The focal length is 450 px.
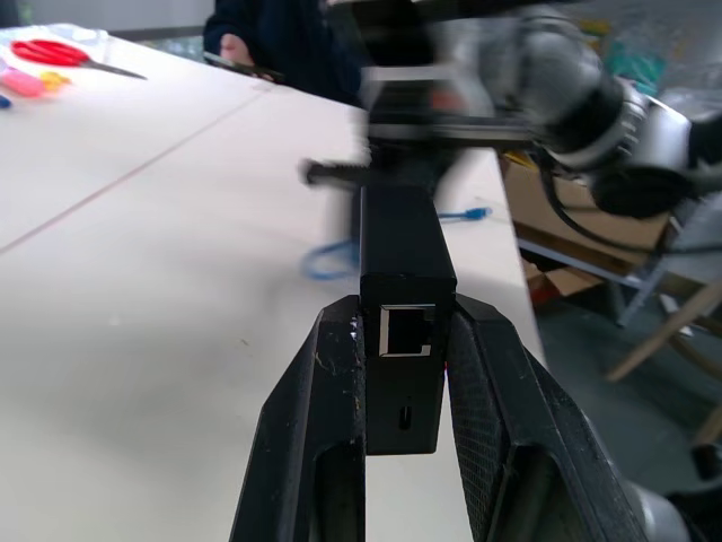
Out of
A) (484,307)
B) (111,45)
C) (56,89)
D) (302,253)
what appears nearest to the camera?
(484,307)

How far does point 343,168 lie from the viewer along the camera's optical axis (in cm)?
24.7

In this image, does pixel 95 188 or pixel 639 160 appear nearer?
pixel 639 160

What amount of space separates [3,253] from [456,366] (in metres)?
0.309

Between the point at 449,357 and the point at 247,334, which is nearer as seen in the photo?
the point at 449,357

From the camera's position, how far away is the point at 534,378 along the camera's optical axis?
0.067 m

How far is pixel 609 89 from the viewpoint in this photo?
26.6 cm

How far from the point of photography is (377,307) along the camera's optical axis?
90 mm

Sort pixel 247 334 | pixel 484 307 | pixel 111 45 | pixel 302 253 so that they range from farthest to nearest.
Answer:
pixel 111 45, pixel 302 253, pixel 247 334, pixel 484 307

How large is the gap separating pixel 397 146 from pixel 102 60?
0.579m

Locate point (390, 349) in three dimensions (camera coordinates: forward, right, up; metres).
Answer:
(0.093, 0.006, -0.016)

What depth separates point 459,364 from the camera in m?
0.083

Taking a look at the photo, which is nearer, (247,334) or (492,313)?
(492,313)

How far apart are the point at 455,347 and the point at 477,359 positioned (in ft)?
0.050

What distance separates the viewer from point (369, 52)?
0.641 ft

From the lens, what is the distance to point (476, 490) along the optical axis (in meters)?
0.070

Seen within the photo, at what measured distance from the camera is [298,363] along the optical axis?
7.5 cm

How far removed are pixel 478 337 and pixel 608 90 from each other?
26.1cm

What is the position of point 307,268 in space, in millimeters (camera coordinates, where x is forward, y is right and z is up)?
(340, -40, 5)

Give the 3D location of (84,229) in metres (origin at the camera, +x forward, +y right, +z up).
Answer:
(0.312, -0.196, 0.032)

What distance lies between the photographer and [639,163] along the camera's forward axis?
285mm

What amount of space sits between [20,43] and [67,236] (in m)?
0.418

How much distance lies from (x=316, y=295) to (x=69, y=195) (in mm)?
209
